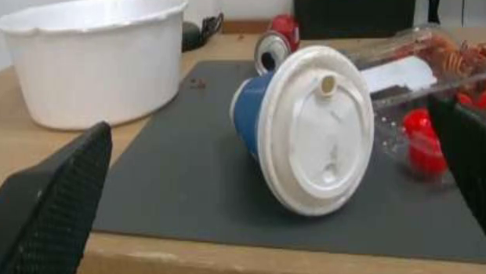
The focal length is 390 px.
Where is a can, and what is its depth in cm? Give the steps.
Position in the image: (302, 116)
Edge pixels: (259, 163), (370, 99)
Size in the image = sqrt((370 - 259)^2 + (163 - 99)^2) = 128 px
Actual size ≈ 8.7 cm
Depth = focal length * actual size / size in the image = 390 * 8.7 / 128 = 26.5 cm
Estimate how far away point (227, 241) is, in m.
0.26
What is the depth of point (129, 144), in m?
0.39
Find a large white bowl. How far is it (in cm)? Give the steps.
Position in the image: (95, 59)
Edge pixels: (17, 74), (180, 49)
Size in the image = sqrt((180 - 17)^2 + (74 - 49)^2) = 165 px
Actual size ≈ 18.0 cm
Depth = focal length * actual size / size in the image = 390 * 18.0 / 165 = 42.5 cm
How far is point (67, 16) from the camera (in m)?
0.55
